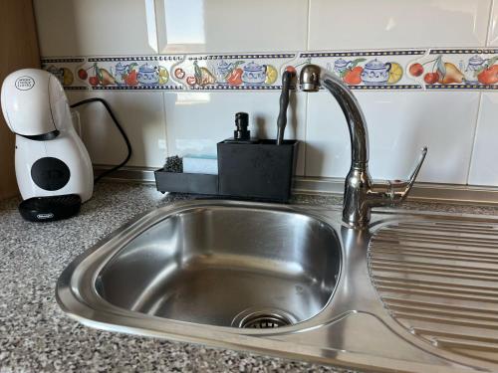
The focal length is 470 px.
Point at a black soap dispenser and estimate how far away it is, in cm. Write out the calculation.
Pixel: (242, 130)
Edges: (241, 112), (242, 143)
Span in pixels = √((242 − 241)² + (143 − 112)²) = 31 px
Physical span ≈ 5.5 cm
Depth = focal length × physical span / span in pixels = 470 × 5.5 / 31 = 83.4 cm
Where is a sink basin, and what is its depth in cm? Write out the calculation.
Pixel: (225, 268)
Edges: (98, 276), (339, 262)
Span in pixels = √((339 − 98)² + (276 − 262)²) = 241 px
Physical span ≈ 40.1 cm
Depth = focal length × physical span / span in pixels = 470 × 40.1 / 241 = 78.2 cm
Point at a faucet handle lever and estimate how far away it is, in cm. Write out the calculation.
Pixel: (407, 184)
Edges: (390, 203), (426, 146)
Span in pixels = √((426 − 390)² + (203 − 146)²) = 67 px
Physical span ≈ 10.0 cm
Depth = focal length × physical span / span in pixels = 470 × 10.0 / 67 = 70.1 cm
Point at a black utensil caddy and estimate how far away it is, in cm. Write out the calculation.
Pixel: (241, 172)
Edges: (156, 185), (295, 164)
Span in pixels = √((295 − 156)² + (185 − 164)²) = 141 px
Physical span ≈ 24.0 cm
Depth = focal length × physical span / span in pixels = 470 × 24.0 / 141 = 80.0 cm
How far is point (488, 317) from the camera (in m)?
0.537
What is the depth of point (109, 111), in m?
0.936
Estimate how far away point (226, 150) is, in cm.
80.4
